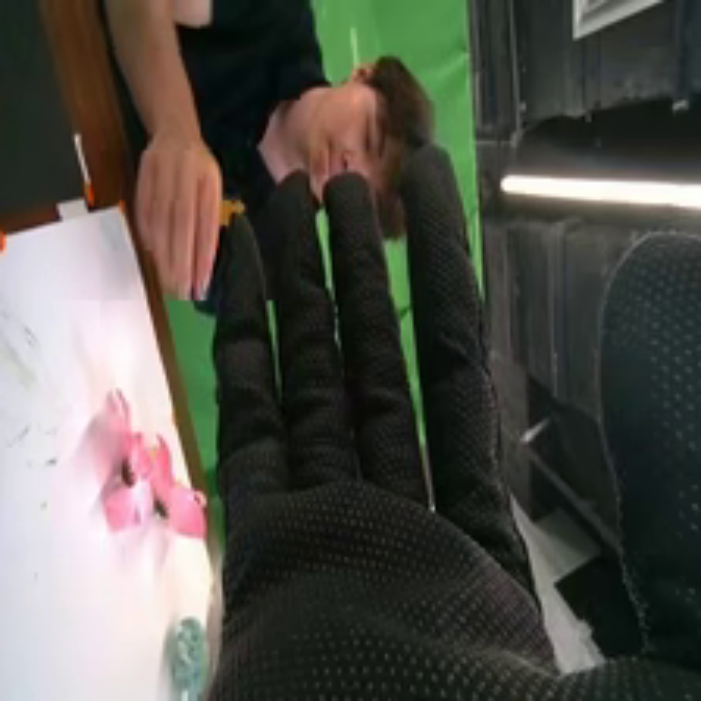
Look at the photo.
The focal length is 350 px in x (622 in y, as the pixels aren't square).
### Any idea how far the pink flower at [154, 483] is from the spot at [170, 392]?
12.3cm

